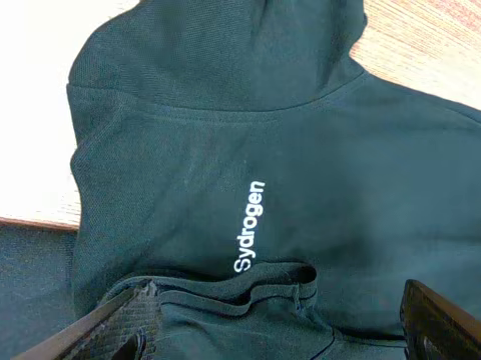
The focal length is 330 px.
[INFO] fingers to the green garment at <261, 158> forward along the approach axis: 0.130 m
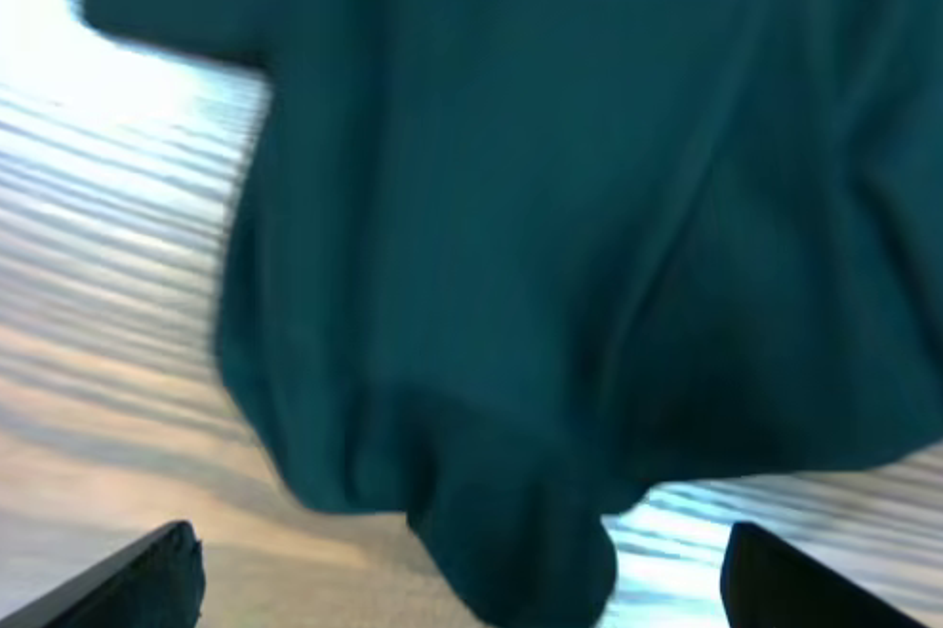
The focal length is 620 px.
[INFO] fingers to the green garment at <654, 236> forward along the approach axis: 0.144 m
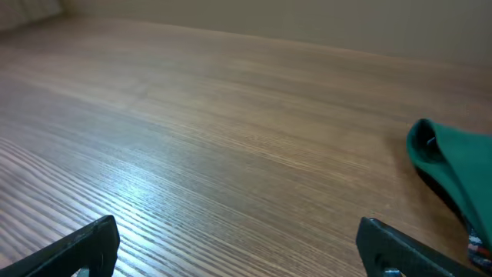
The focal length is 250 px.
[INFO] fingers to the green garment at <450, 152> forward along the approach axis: 0.155 m
